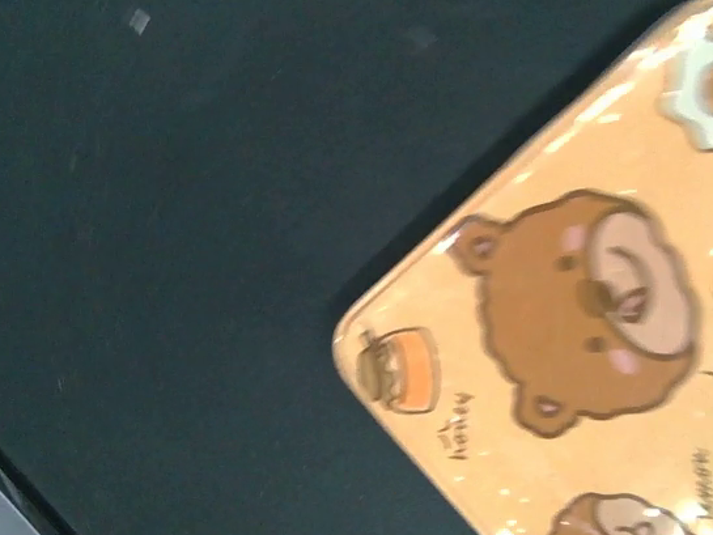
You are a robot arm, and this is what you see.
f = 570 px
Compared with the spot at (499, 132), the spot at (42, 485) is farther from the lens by 75mm.
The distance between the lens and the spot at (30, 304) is 254mm.
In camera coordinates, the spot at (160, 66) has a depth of 222mm.
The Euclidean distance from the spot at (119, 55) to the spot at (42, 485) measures 195mm.
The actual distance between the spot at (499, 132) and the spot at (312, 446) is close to 140mm.
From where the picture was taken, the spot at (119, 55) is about 226mm away.
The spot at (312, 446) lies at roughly 229mm from the camera.
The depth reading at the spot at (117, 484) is 257mm.
